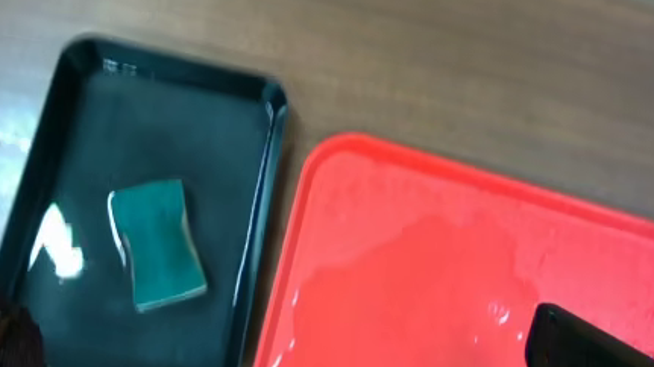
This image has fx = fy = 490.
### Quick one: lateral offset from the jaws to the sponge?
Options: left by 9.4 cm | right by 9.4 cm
left by 9.4 cm

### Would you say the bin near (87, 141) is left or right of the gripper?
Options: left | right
left

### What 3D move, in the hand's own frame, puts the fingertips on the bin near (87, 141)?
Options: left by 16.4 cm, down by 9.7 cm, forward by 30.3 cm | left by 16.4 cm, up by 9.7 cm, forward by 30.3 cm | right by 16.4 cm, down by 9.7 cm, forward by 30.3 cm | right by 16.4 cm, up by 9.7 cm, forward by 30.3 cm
left by 16.4 cm, down by 9.7 cm, forward by 30.3 cm

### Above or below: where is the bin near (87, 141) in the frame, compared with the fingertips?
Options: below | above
above

